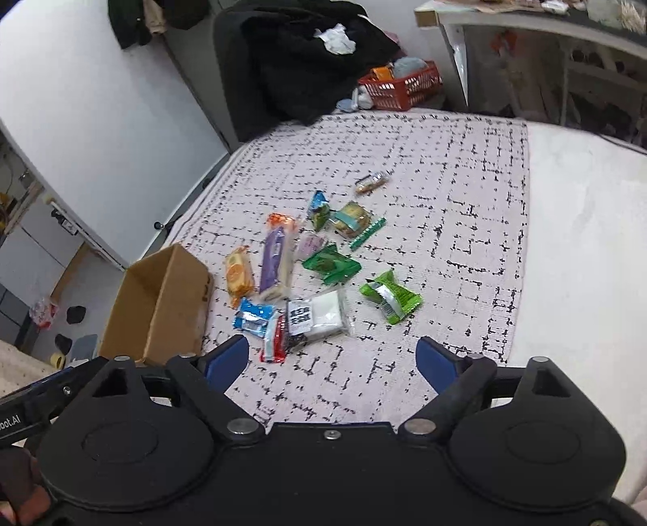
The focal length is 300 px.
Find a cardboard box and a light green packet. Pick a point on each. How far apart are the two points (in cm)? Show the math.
Cardboard box: pixel (158, 317), depth ≈ 34.1 cm
Light green packet: pixel (396, 300), depth ≈ 31.5 cm
Difference across the image ≈ 29.5 cm
Depth difference = 34.1 - 31.5 = 2.6 cm
Total distance = √(difference across the image² + depth difference²) = √(29.5² + 2.6²) = 29.6 cm
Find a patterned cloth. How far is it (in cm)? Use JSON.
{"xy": [452, 203], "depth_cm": 38.7}
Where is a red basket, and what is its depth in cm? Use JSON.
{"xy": [398, 94], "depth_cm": 57.0}
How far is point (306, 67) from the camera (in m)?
0.620
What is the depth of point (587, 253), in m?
0.281
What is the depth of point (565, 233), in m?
0.307
